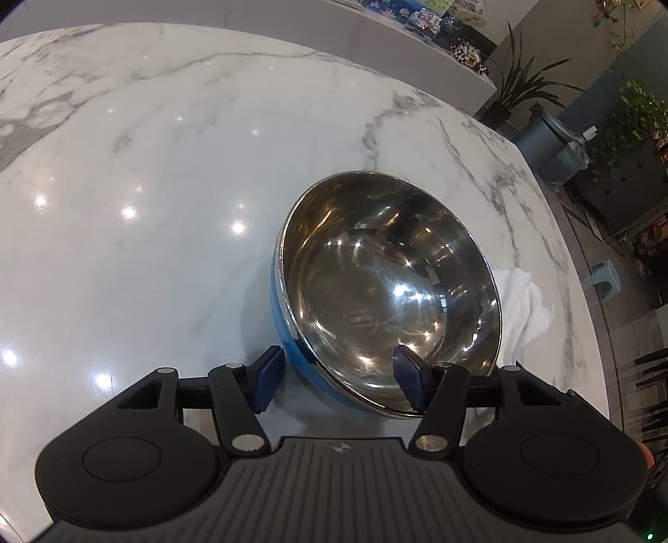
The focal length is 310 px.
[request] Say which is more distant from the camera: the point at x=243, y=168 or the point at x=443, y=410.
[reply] the point at x=243, y=168
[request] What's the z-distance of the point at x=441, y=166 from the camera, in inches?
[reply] 13.7 in
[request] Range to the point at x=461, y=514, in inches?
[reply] 1.5 in
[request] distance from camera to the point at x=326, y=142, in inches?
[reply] 10.9 in
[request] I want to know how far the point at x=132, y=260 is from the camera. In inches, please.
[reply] 6.3 in
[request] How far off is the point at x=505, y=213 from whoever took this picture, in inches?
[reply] 14.8 in
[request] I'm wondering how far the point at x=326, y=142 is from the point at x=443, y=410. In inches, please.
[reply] 10.4 in
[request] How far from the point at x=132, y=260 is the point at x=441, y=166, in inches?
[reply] 13.3 in
